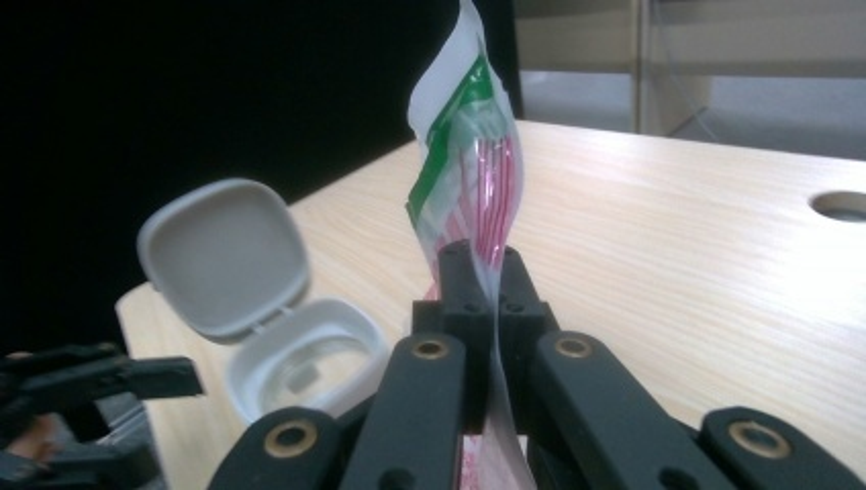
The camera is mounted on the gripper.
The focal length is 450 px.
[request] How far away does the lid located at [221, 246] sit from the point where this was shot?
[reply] 22.9 cm.
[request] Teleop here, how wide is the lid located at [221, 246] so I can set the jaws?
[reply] 7.2 cm.
